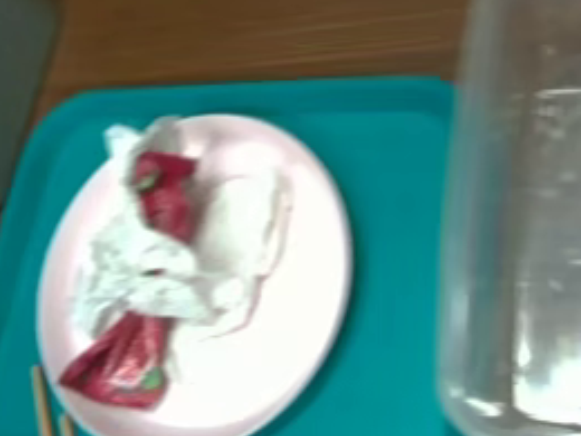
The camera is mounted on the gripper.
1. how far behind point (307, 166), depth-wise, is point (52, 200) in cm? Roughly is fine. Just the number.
9
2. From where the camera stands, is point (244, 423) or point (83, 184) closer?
point (244, 423)
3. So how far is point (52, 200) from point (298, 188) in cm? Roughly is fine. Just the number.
18
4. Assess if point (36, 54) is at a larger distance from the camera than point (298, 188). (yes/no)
yes
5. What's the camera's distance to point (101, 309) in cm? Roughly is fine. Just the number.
38
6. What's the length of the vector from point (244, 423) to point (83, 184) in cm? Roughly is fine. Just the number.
20
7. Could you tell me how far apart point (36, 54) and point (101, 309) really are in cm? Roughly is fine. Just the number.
23
